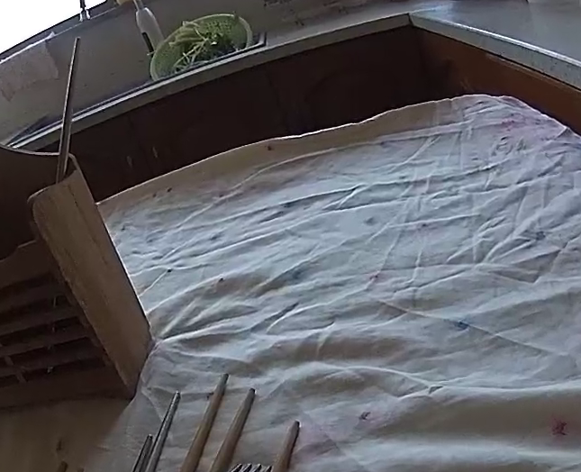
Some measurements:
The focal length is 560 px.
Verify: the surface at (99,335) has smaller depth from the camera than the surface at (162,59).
Yep.

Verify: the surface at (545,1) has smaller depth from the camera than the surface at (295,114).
Yep.

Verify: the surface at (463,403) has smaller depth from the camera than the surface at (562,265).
Yep.

